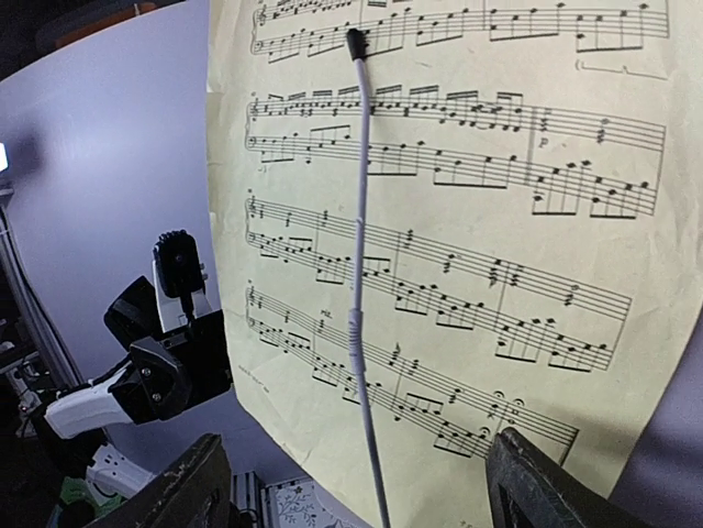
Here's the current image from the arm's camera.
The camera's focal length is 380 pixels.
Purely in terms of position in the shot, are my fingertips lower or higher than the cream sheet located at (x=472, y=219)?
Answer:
In the shot, the fingertips appear lower than the cream sheet located at (x=472, y=219).
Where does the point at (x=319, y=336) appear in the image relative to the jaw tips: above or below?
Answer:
The point at (x=319, y=336) appears above the jaw tips in the image.
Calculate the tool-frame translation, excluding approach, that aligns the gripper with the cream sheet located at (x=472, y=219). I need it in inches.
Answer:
Move 1.4 inches to the right and 2.0 inches up.
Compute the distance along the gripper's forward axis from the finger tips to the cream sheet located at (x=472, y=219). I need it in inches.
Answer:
The cream sheet located at (x=472, y=219): 1.7 inches.
